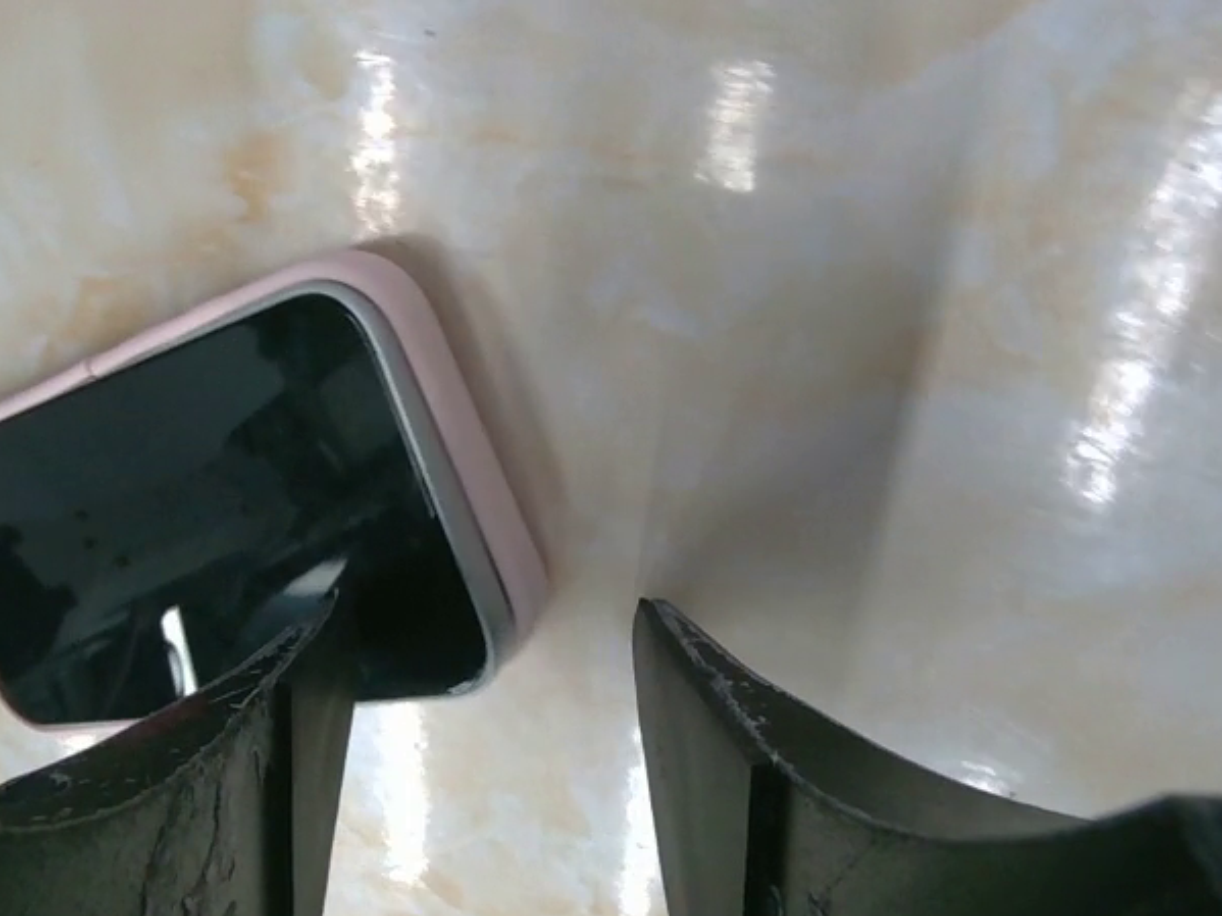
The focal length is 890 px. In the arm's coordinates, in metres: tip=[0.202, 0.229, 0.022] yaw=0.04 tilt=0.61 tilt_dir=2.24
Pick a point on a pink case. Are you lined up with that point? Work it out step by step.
Pink case: at (482, 460)
Where the gripper would land if it went straight down: (497, 617)
Offset right in the image ≈ -0.006 m
Offset up in the image ≈ 0.024 m
Image right, in the arm's axes = (cos(yaw), sin(yaw)) = (cos(0.04), sin(0.04)) = (0.999, 0.040)
Image up, in the arm's axes = (-sin(yaw), cos(yaw)) = (-0.040, 0.999)
Move = offset right × image right + offset up × image up = -0.006 × (0.999, 0.040) + 0.024 × (-0.040, 0.999) = (-0.007, 0.024) m
New position = tip + move = (0.202, 0.229) + (-0.007, 0.024) = (0.195, 0.253) m
Length of the move = √((-0.007)² + 0.024²) = 0.025 m
Lined up (within 0.02 m)? 0.025 ≥ 0.02, so no
